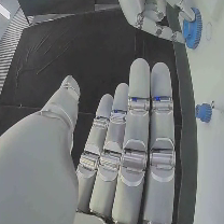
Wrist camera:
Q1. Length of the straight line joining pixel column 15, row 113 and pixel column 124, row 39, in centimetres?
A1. It comes to 85.6 centimetres.

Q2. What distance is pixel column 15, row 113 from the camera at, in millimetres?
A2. That's 877 millimetres.

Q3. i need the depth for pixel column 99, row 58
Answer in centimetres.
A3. Estimated at 91.2 centimetres.

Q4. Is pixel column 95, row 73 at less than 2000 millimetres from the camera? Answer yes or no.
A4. Yes

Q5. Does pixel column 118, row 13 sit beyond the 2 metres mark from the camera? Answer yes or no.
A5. No

